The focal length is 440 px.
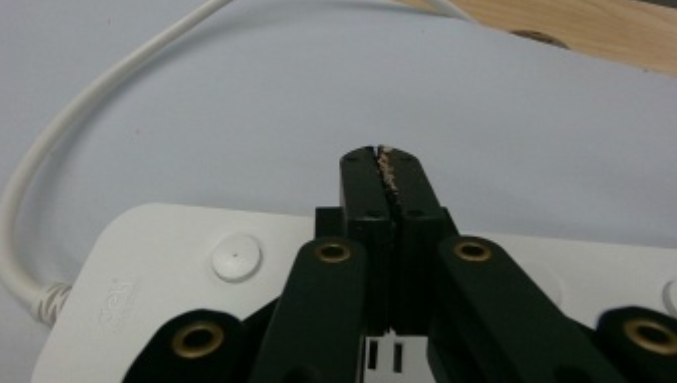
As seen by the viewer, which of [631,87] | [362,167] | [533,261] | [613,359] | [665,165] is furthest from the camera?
[631,87]

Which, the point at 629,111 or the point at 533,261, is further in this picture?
the point at 629,111

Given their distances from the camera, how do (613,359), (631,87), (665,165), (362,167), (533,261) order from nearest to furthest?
(613,359) → (362,167) → (533,261) → (665,165) → (631,87)

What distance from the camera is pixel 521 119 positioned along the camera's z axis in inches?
7.85

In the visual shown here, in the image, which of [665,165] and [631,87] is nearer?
[665,165]

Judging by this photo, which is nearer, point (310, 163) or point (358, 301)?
point (358, 301)

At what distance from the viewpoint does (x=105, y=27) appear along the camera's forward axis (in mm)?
256

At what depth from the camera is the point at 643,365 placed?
0.05 meters

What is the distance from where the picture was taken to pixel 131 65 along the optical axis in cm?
22.0

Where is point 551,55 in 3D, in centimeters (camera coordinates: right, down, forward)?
(11.0, -7.1, 22.2)

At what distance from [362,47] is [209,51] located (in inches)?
3.29

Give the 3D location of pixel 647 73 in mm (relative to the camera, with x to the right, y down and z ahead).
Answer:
(152, -58, 211)

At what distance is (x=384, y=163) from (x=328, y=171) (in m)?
0.09

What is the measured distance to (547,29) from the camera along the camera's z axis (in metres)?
0.27

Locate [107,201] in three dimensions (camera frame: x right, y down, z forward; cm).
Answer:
(-9.7, 0.4, 18.4)

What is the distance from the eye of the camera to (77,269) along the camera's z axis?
16.7 cm

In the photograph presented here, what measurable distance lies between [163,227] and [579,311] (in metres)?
0.12

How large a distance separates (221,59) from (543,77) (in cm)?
16.6

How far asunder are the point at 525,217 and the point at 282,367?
0.475 ft

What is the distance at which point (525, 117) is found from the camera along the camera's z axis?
200mm

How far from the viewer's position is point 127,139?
203 mm

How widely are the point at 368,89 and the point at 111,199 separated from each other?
12.7 centimetres

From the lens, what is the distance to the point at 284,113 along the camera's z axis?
0.21 m
